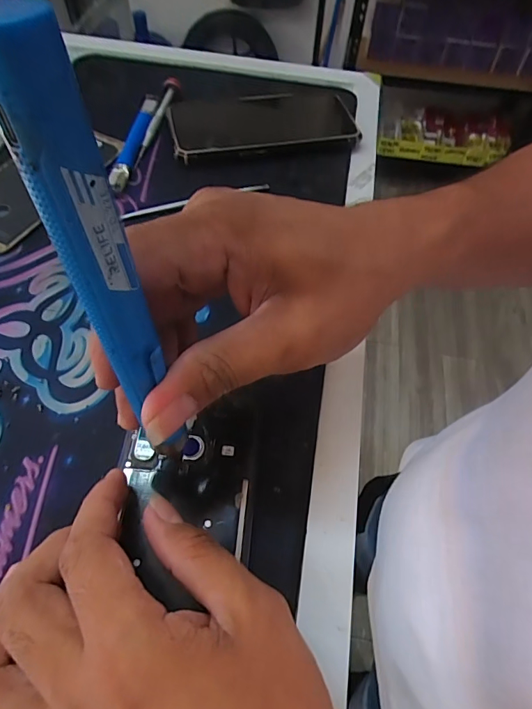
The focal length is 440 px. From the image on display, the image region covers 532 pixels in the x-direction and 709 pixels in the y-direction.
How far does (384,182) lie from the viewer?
189.6 centimetres

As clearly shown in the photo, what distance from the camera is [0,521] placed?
8.75 inches

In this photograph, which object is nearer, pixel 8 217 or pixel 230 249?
pixel 230 249

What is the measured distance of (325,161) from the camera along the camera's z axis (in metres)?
0.388

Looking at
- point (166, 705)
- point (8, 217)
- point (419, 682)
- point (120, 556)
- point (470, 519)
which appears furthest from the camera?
point (8, 217)

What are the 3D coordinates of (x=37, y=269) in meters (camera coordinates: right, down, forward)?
(-0.160, -0.059, 0.311)

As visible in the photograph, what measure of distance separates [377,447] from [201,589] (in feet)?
4.100

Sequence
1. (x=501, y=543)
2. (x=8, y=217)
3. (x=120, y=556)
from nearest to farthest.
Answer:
1. (x=120, y=556)
2. (x=501, y=543)
3. (x=8, y=217)

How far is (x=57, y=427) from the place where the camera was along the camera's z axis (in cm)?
25.0

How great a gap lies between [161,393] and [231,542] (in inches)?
3.72

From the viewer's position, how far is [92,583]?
15.6 centimetres

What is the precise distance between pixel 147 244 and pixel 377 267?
88mm

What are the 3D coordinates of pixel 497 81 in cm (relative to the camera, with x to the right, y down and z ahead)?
(89.2, -105.0, 171.3)

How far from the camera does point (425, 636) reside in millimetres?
246

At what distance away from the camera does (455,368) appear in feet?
4.332

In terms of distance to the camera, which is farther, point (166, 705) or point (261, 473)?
point (261, 473)

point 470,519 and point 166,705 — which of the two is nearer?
point 166,705

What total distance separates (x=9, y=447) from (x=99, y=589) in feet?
0.409

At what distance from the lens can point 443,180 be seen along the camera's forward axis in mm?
2023

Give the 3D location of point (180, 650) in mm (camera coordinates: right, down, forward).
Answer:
(-28, 96, 144)

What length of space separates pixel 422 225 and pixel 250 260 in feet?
0.294

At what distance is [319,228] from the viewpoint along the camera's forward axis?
6.61 inches

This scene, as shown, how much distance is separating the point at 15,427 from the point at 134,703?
0.164 m
